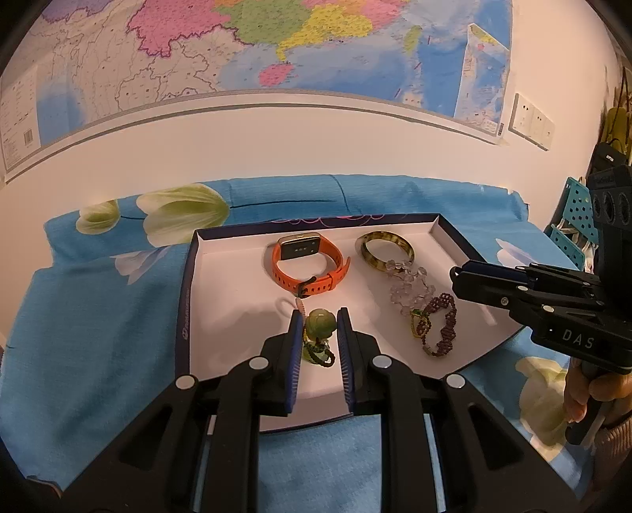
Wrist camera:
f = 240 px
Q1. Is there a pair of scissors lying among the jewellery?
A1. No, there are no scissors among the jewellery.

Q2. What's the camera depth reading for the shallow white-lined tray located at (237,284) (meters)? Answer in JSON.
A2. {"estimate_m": 0.207}

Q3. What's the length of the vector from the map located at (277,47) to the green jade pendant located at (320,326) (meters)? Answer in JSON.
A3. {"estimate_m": 0.278}

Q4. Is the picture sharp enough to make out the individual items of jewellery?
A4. Yes, the jewellery is in reasonably clear focus.

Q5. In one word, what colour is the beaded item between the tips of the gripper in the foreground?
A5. Green

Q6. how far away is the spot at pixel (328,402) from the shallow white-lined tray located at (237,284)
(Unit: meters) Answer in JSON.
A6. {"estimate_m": 0.126}

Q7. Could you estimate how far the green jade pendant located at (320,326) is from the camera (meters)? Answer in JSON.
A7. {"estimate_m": 0.120}

